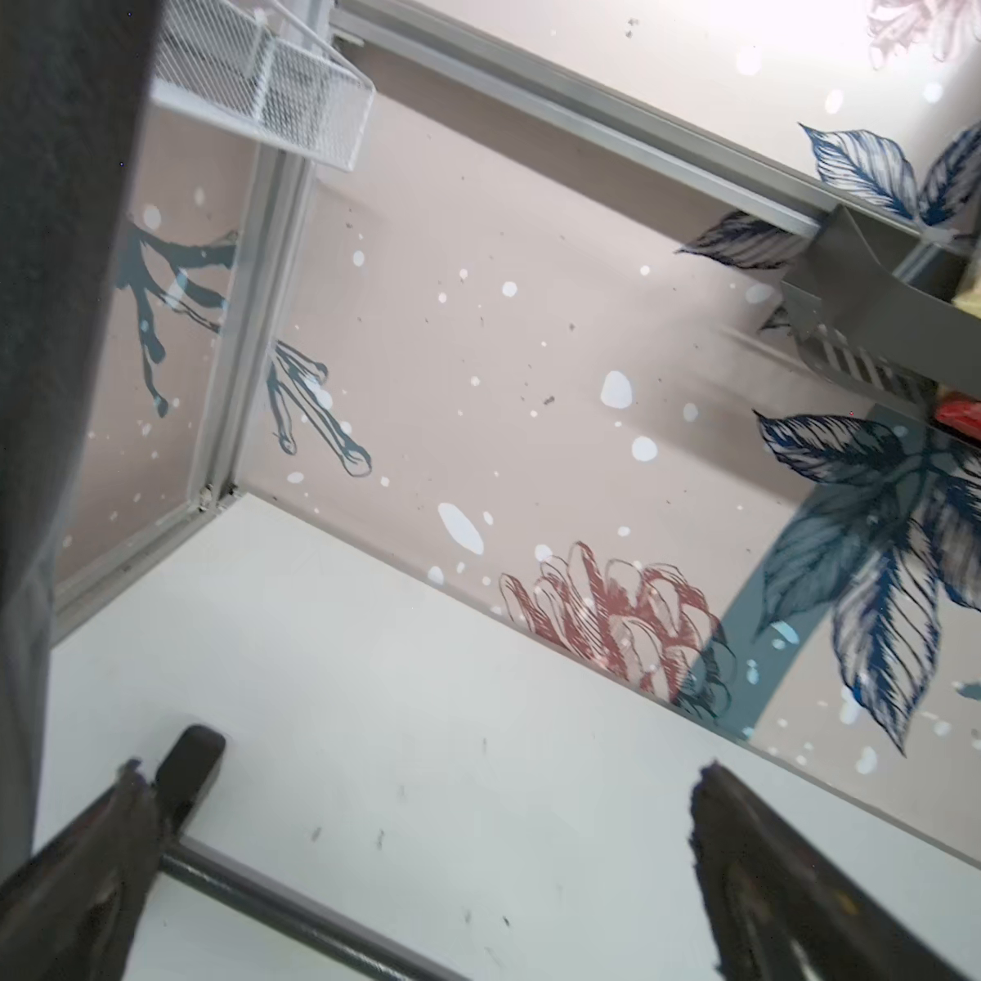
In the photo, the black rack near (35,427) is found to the left of the gripper.
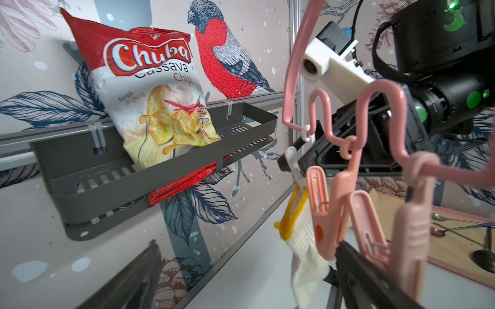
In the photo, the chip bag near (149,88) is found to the left of the gripper.
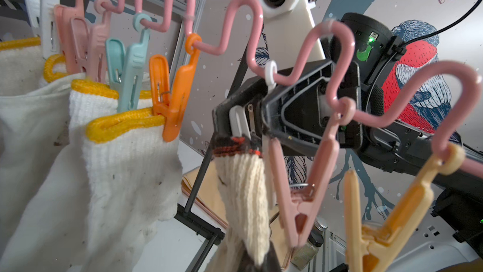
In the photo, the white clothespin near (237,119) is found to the left of the gripper.
